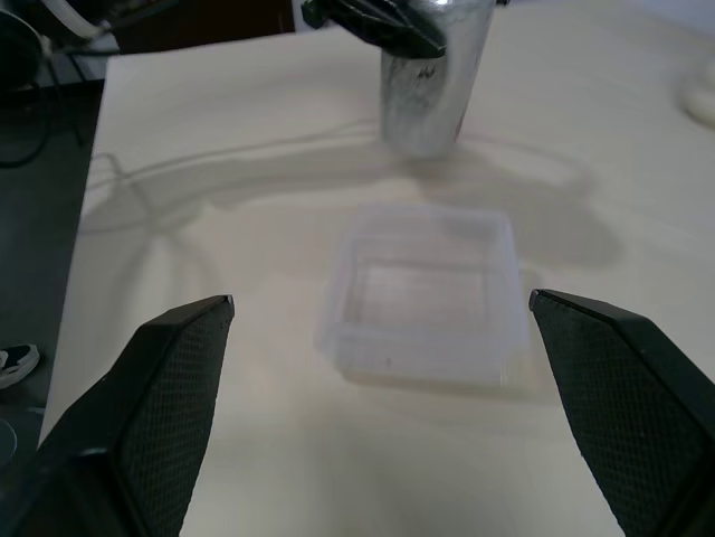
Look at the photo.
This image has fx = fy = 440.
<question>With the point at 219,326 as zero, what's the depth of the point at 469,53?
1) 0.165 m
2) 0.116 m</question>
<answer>1</answer>
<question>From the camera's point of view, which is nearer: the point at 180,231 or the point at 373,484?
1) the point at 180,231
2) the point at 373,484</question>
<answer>2</answer>
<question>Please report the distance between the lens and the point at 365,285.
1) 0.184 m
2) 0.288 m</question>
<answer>2</answer>
